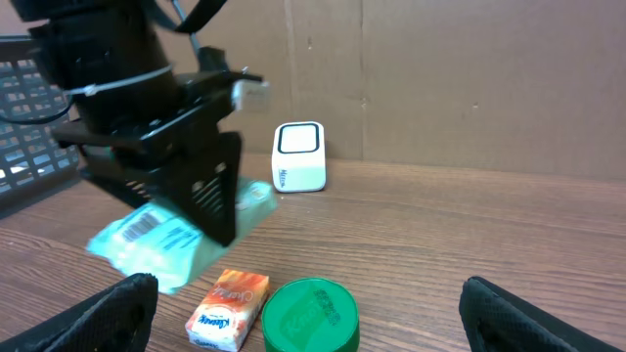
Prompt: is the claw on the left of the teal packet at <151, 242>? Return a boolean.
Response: False

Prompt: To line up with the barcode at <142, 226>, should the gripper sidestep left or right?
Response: left

